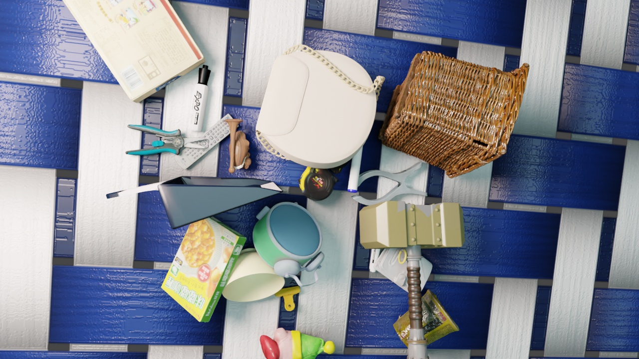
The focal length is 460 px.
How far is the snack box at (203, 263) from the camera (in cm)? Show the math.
Endpoints: (223, 223), (183, 308)
True span ≈ 17.5 cm
Apparent span = √((223 - 183)² + (308 - 223)²) = 94 px
Depth = focal length × true span / apparent span = 460 × 17.5 / 94 = 85.6 cm
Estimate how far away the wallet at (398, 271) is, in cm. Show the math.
Endpoints: (370, 258), (426, 281)
True span ≈ 12.6 cm
Apparent span = √((426 - 370)² + (281 - 258)²) = 61 px
Depth = focal length × true span / apparent span = 460 × 12.6 / 61 = 95.0 cm
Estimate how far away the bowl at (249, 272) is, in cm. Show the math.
Endpoints: (226, 284), (284, 283)
True span ≈ 11.3 cm
Apparent span = √((284 - 226)² + (284 - 283)²) = 58 px
Depth = focal length × true span / apparent span = 460 × 11.3 / 58 = 89.6 cm
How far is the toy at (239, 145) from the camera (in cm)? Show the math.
Endpoints: (230, 118), (233, 172)
True span ≈ 10.4 cm
Apparent span = √((233 - 230)² + (172 - 118)²) = 54 px
Depth = focal length × true span / apparent span = 460 × 10.4 / 54 = 88.6 cm
